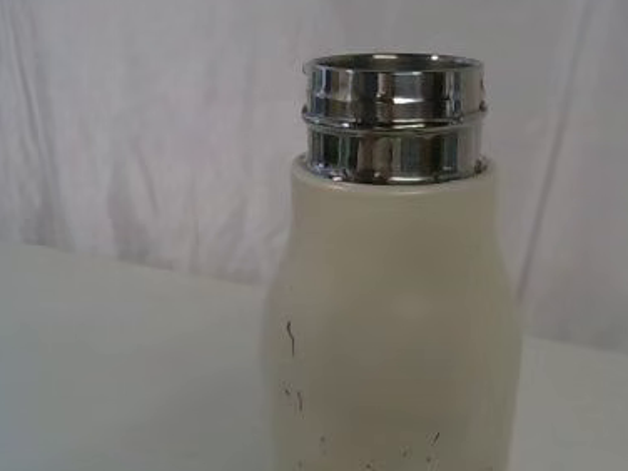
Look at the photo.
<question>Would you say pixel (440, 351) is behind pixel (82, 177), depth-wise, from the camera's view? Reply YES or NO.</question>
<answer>NO</answer>
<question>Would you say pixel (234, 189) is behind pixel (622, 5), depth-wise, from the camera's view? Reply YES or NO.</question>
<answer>YES</answer>
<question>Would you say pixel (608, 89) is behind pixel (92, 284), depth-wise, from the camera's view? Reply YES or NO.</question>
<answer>NO</answer>
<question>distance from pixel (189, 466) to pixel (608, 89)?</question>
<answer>around 37.7 cm</answer>
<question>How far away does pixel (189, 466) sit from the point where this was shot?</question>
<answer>around 36.2 cm</answer>
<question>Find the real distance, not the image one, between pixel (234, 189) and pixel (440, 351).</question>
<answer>around 52.2 cm</answer>
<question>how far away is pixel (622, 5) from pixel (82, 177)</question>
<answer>around 53.9 cm</answer>
